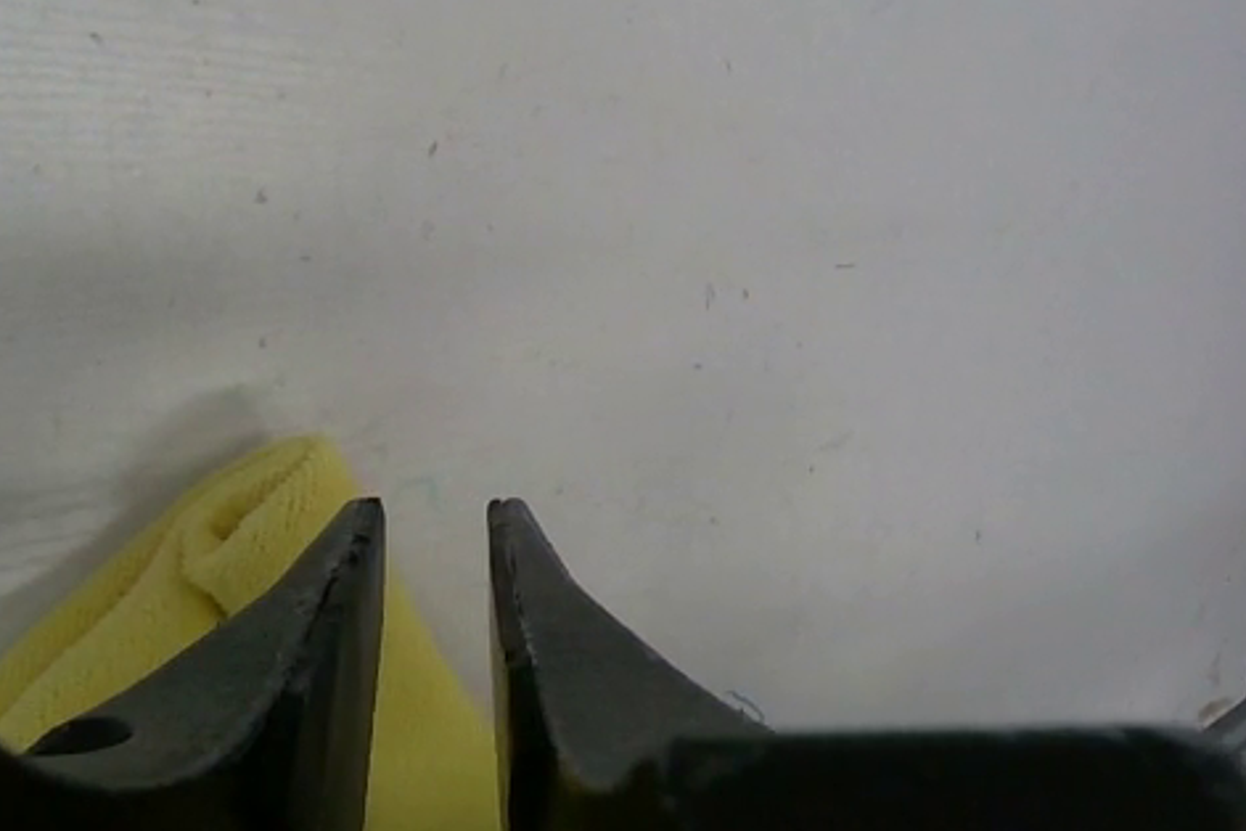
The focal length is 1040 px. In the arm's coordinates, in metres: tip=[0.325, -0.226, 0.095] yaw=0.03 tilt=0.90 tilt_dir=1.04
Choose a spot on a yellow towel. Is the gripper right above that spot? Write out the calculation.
Yellow towel: at (242, 527)
Spot straight below the gripper: (227, 413)
Offset right in the image ≈ -0.005 m
Offset up in the image ≈ -0.019 m
Image right, in the arm's axes = (cos(yaw), sin(yaw)) = (cos(0.03), sin(0.03)) = (1.000, 0.030)
Image up, in the arm's axes = (-sin(yaw), cos(yaw)) = (-0.030, 1.000)
Move = offset right · image right + offset up · image up = -0.005 · (1.000, 0.030) + (-0.019) · (-0.030, 1.000) = (-0.004, -0.019) m
Target = tip + move = (0.325, -0.226) + (-0.004, -0.019) = (0.321, -0.245) m
Distance to move = √((-0.004)² + (-0.019)²) = 0.019 m
Lined up (within 0.02 m)? 0.019 < 0.02, so yes
